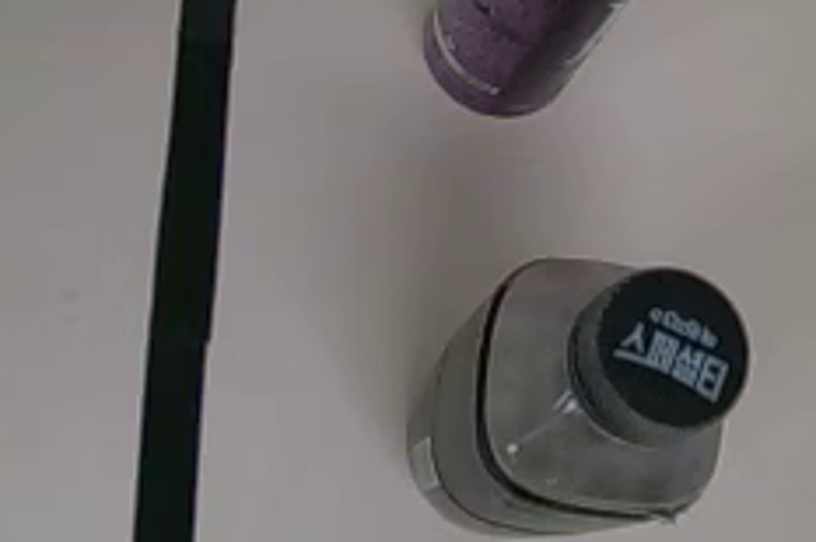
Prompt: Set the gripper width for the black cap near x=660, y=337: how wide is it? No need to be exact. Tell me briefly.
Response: About 4 centimetres across.

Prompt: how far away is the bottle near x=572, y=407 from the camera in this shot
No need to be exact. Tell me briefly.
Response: Somewhere near 33 centimetres.

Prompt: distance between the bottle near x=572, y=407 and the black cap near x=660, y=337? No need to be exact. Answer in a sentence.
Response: The distance is about 3 centimetres.

